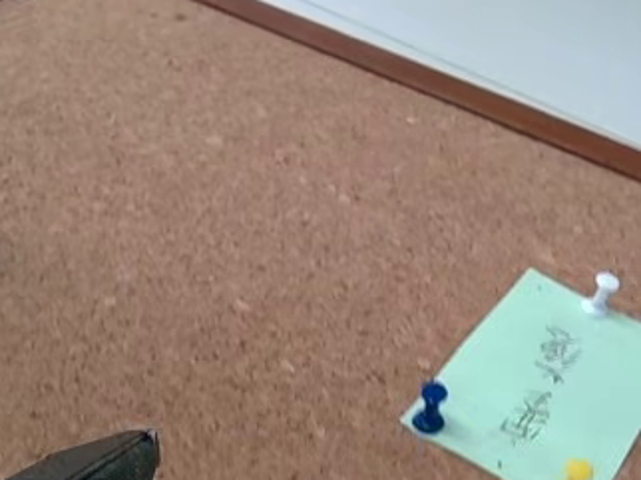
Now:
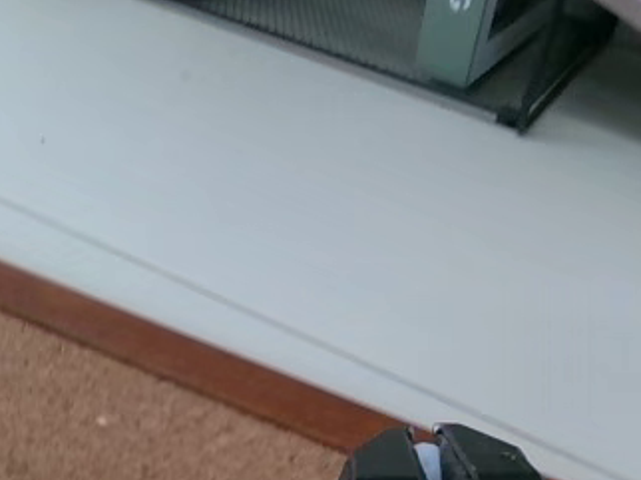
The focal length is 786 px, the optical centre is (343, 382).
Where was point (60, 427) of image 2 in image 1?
[383, 120]
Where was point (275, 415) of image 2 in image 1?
[530, 129]
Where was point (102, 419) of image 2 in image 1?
[410, 119]
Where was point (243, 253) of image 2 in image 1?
[496, 49]
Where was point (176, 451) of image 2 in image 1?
[461, 141]
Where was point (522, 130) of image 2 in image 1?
out of view
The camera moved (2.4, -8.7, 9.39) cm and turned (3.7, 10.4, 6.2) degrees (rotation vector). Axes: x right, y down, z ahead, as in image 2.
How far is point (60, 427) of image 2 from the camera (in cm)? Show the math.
Same point in image 1: (383, 120)
Lens distortion: small
Without the rotation = (383, 120) rotated by (-3.7, -10.4, -6.2) degrees = (215, 178)
Parallax in y = 178 - 427 = -249 px
Pixels from centre = 178 - 382 = -204 px
Depth = (focal length * move down - pixels from centre * move ahead) / parallax = (786 * (-8.7) - (-204) * 9.39) / (-249) = (-6838.2 - (-1915.56)) / (-249) = -4922.64 / (-249) = 19.8 cm
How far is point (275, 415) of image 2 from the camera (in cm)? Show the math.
Same point in image 1: (530, 129)
Lens distortion: small
Without the rotation = (530, 129) rotated by (-3.7, -10.4, -6.2) degrees = (358, 179)
Parallax in y = 179 - 415 = -236 px
Pixels from centre = 179 - 382 = -203 px
Depth = (focal length * move down - pixels from centre * move ahead) / parallax = (786 * (-8.7) - (-203) * 9.39) / (-236) = (-6838.2 - (-1906.17)) / (-236) = -4932.03 / (-236) = 20.9 cm
